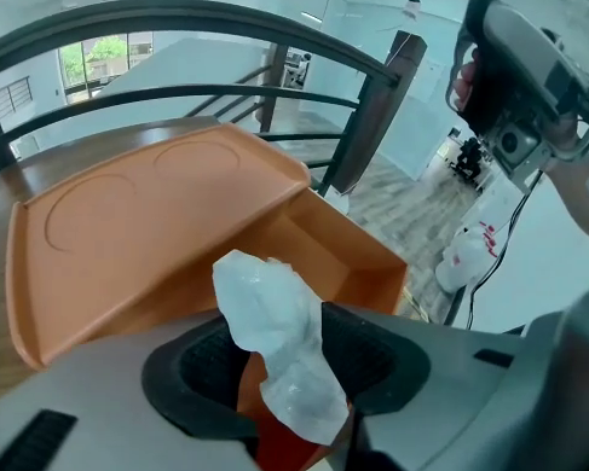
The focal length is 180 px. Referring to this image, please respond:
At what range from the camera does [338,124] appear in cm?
356.6

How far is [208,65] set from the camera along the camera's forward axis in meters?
1.417

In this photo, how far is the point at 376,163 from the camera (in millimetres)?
2686

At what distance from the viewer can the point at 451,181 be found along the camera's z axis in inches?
128.67

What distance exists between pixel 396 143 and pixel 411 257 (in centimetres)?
247.7

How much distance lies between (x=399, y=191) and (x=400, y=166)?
1.117 meters

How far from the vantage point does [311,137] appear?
875 millimetres

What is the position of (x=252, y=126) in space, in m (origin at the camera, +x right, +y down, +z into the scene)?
(-0.622, -1.624, 2.386)

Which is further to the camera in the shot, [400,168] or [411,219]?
[400,168]

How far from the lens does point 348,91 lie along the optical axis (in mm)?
3152

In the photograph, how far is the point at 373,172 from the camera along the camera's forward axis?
2.444 metres

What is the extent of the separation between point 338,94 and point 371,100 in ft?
11.319

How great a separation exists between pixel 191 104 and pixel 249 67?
2.832 feet

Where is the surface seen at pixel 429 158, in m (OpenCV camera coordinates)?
(2.319, -1.250, 2.558)

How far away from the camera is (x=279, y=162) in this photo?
191mm

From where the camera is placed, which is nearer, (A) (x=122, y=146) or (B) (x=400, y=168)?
(A) (x=122, y=146)

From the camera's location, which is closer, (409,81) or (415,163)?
(409,81)
